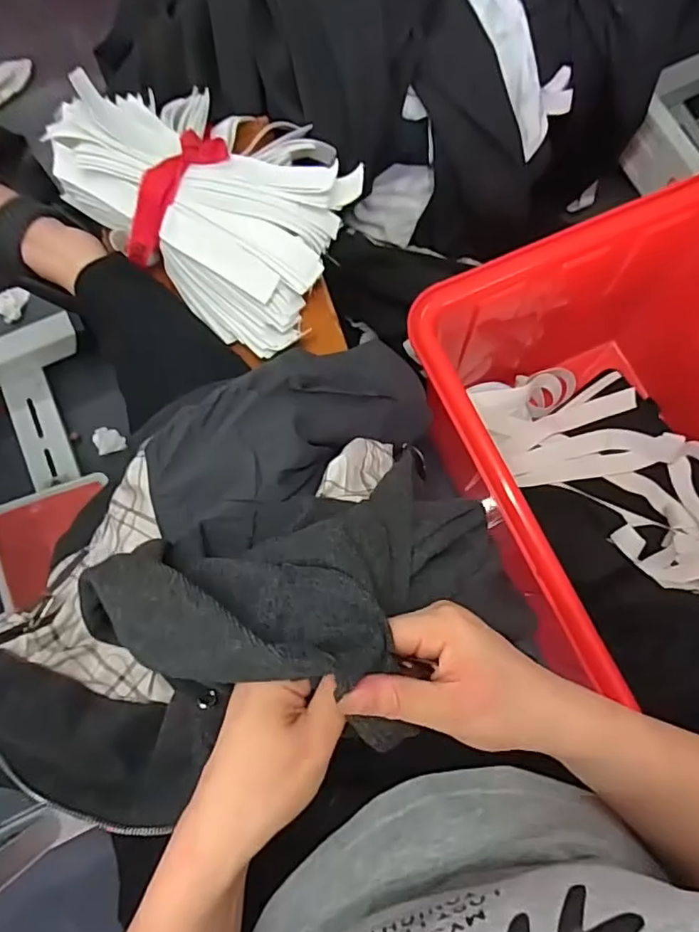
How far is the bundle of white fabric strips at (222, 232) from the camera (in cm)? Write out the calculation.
Edges: (43, 139), (322, 259)
Physical size ≈ 33.0 cm
Apparent size = sqrt((322 - 43)^2 + (259 - 139)^2) = 304 px
Focal length ≈ 560 px
Distance from the camera = focal length * physical size / apparent size = 560 * 33.0 / 304 = 60.8 cm
